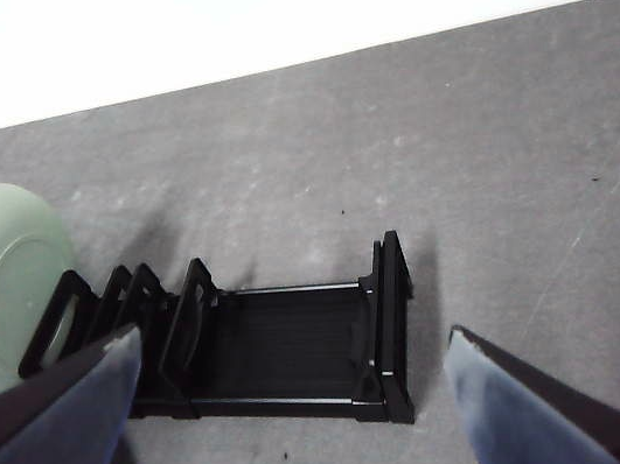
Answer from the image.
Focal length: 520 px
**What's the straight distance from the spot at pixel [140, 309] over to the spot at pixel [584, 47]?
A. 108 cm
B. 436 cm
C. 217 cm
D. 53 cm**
D

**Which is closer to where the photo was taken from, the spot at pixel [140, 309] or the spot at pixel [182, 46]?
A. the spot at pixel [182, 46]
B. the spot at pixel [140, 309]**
B

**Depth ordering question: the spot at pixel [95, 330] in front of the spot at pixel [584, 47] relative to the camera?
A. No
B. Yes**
B

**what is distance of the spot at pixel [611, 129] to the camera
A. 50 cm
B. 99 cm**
A

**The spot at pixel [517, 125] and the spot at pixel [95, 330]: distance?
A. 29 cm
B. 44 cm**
B

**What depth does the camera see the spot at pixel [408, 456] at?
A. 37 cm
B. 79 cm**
A

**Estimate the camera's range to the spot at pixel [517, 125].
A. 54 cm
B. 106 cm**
A

